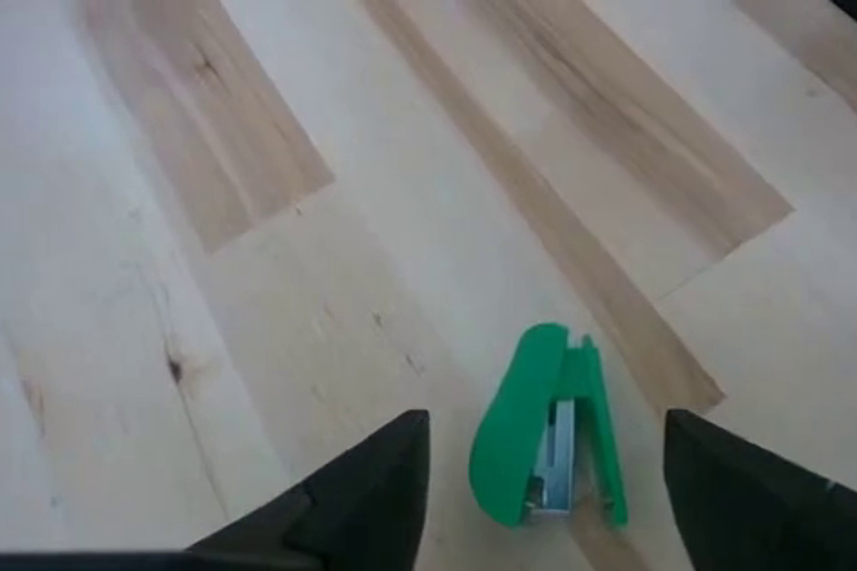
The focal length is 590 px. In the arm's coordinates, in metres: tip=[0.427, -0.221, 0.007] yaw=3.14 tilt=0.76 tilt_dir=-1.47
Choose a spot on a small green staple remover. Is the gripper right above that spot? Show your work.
Small green staple remover: at (551, 406)
Going straight down, the gripper lands at: (550, 434)
Error right in the picture ≈ 0.000 m
Error up in the picture ≈ 0.006 m
Picture right, in the arm's axes = (cos(yaw), sin(yaw)) = (cos(3.14), sin(3.14)) = (-1.000, 0.002)
Picture up, in the arm's axes = (-sin(yaw), cos(yaw)) = (-0.002, -1.000)
Move = error right · picture right + error up · picture up = 0.000 · (-1.000, 0.002) + 0.006 · (-0.002, -1.000) = (0.000, -0.006) m
Goal = tip + move = (0.427, -0.221) + (0.000, -0.006) = (0.427, -0.227) m
Distance to move = √(0.000² + (-0.006)²) = 0.006 m
Lined up (within 0.02 m)? 0.006 < 0.02, so yes
